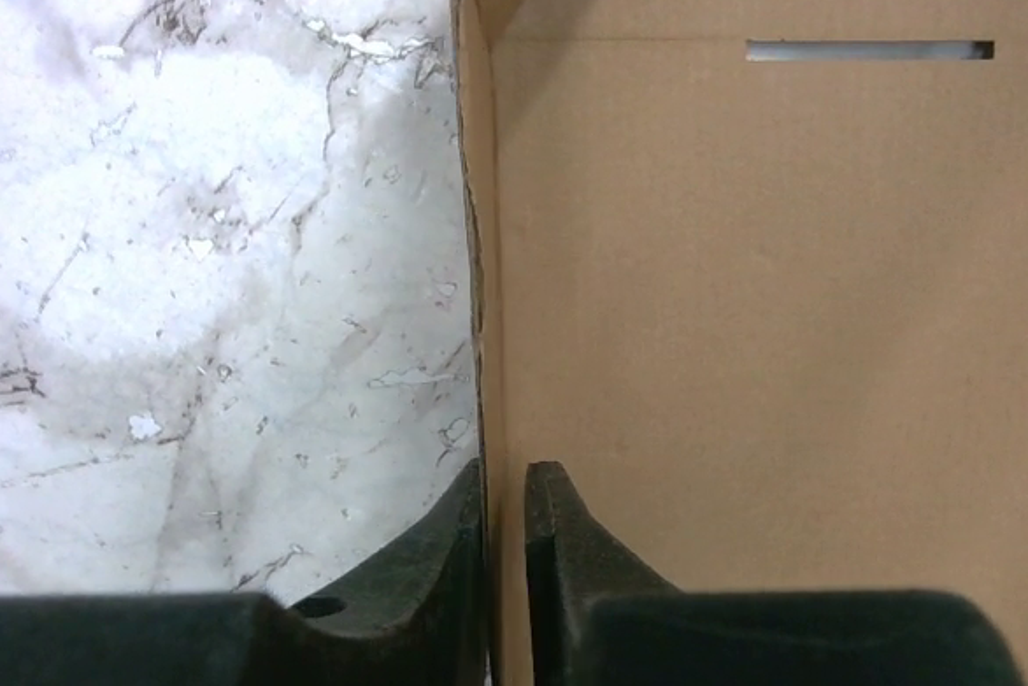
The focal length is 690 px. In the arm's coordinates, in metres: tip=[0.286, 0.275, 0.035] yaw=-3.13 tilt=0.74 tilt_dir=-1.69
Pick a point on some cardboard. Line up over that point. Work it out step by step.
Cardboard: pixel (788, 297)
Where the gripper would land: (505, 455)
Gap right in the image: about 0.066 m
Gap up in the image: about 0.037 m
Image right, in the arm's axes = (cos(yaw), sin(yaw)) = (cos(-3.13), sin(-3.13)) = (-1.000, -0.012)
Image up, in the arm's axes = (-sin(yaw), cos(yaw)) = (0.012, -1.000)
Move = gap right * image right + gap up * image up = 0.066 * (-1.000, -0.012) + 0.037 * (0.012, -1.000) = (-0.066, -0.038) m
Target = tip + move = (0.286, 0.275) + (-0.066, -0.038) = (0.220, 0.237) m
Length of the move = sqrt((-0.066)^2 + (-0.038)^2) = 0.076 m
Already lined up (within 0.02 m)? 0.076 >= 0.02, so no
